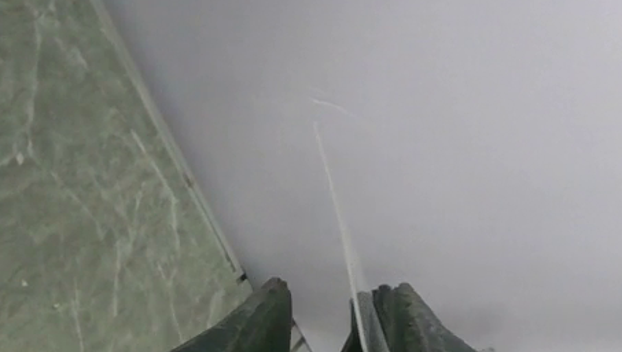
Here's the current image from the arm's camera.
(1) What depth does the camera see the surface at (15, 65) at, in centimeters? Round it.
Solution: 63 cm.
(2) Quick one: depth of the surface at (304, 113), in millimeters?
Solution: 748 mm.
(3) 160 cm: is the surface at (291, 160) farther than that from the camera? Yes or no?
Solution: No.
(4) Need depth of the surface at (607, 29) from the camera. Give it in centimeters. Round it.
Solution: 58 cm.
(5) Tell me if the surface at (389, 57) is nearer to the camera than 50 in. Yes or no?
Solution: Yes.
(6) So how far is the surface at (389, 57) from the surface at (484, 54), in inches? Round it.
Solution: 4 in.
